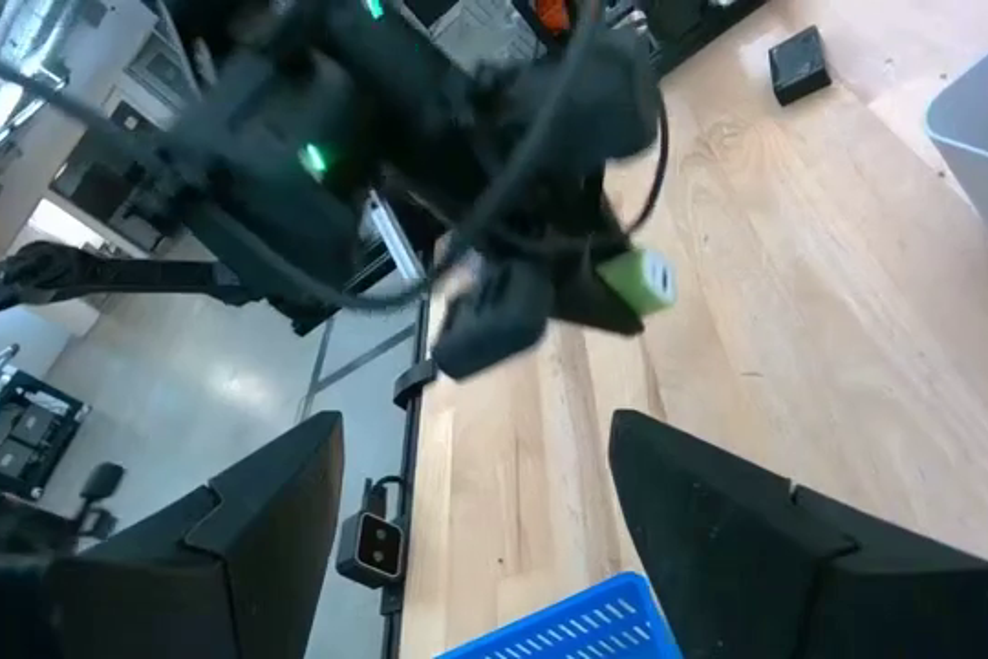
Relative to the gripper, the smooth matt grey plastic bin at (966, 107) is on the right.
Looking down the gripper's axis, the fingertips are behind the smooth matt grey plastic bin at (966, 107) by 20 centimetres.
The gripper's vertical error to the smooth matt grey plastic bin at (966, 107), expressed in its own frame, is 6 centimetres up.
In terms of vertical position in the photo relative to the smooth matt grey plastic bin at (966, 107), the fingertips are further down.
